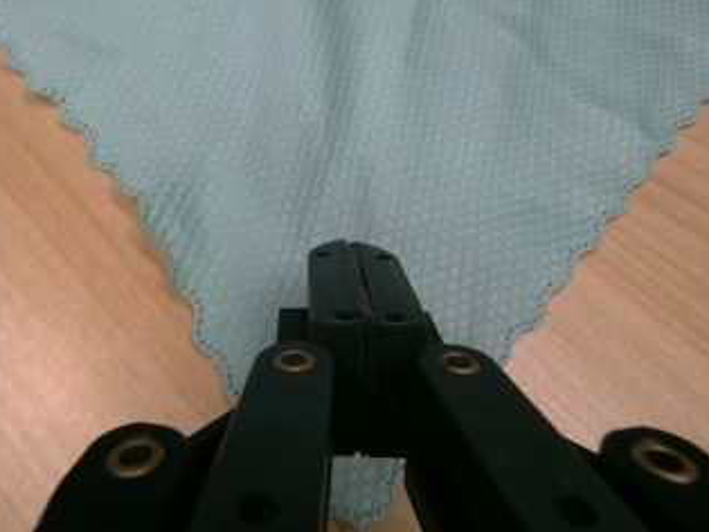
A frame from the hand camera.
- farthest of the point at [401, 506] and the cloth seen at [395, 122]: cloth seen at [395, 122]
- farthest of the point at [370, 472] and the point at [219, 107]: point at [219, 107]
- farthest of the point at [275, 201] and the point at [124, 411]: point at [275, 201]
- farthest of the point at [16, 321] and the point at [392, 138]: point at [392, 138]
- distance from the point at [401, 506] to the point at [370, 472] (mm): 8
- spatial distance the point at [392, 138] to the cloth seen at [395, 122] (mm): 5
